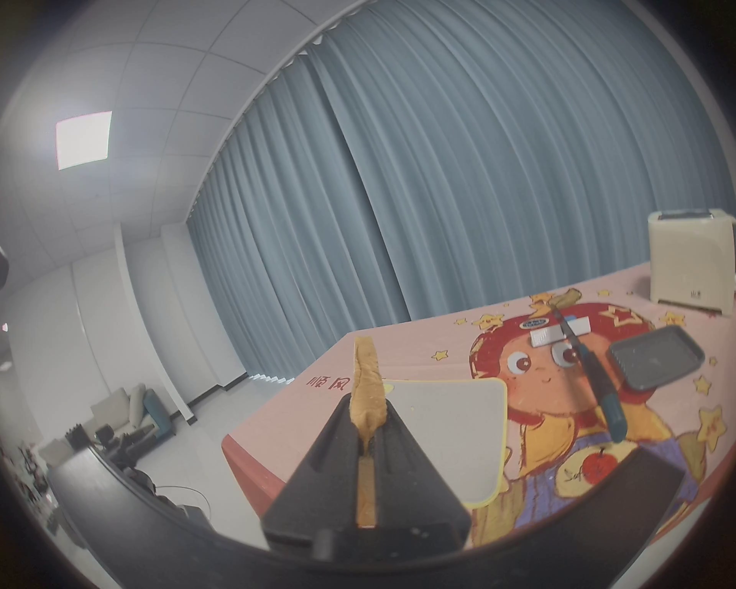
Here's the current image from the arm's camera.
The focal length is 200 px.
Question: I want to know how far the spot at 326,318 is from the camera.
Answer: roughly 157.6 cm

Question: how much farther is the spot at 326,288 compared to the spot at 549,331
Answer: roughly 123.5 cm

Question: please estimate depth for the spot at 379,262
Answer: roughly 116.9 cm

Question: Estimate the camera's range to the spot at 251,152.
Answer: roughly 143.3 cm

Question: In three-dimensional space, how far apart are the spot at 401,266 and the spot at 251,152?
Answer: roughly 173.4 cm

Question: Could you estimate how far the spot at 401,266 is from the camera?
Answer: roughly 111.5 cm

